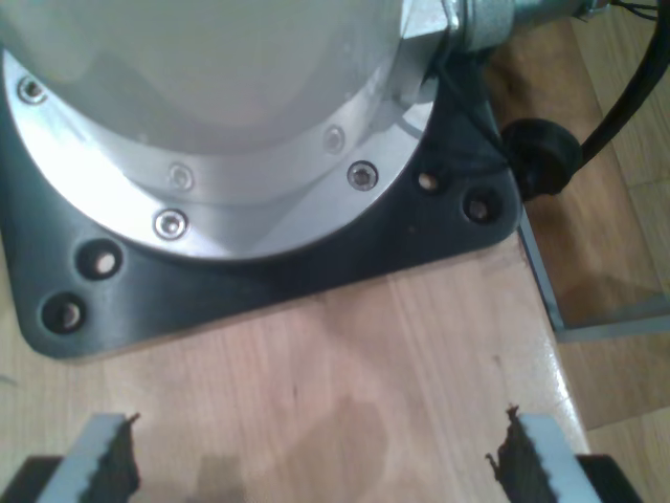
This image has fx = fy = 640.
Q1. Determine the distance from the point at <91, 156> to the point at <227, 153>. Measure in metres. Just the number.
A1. 0.033

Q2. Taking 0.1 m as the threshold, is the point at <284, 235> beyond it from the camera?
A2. Yes.

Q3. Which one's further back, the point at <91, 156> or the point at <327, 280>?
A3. point at <327, 280>

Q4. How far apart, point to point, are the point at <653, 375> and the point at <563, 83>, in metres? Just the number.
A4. 0.457

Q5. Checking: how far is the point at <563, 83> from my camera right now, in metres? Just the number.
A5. 0.994

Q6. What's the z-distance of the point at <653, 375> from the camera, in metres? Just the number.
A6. 0.935

